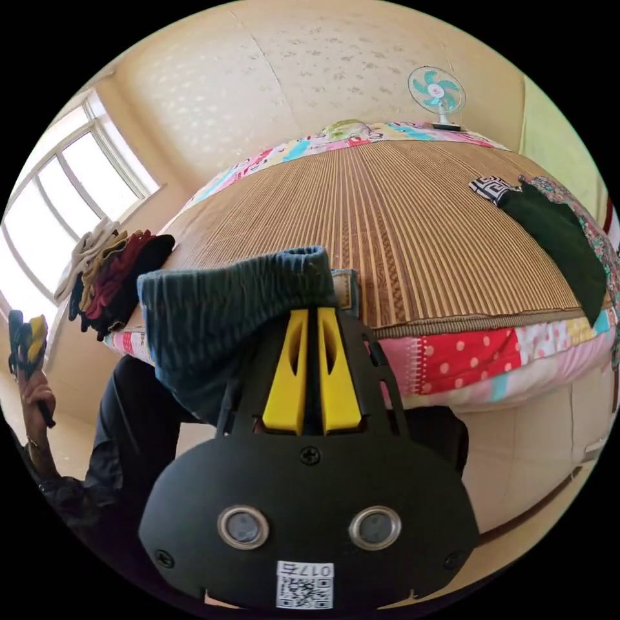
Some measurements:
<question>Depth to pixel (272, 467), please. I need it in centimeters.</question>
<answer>It's about 4.1 cm away.</answer>
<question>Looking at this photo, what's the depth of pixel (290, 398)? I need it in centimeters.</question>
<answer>Pixel (290, 398) sits about 6.7 cm away.</answer>
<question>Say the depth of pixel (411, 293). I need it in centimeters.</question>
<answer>About 16.7 cm from the camera.</answer>
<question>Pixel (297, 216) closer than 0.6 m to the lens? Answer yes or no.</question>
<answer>yes</answer>
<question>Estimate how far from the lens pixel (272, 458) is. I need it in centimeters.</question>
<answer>Looks like 4.3 cm.</answer>
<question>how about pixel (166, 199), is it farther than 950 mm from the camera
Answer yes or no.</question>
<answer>yes</answer>
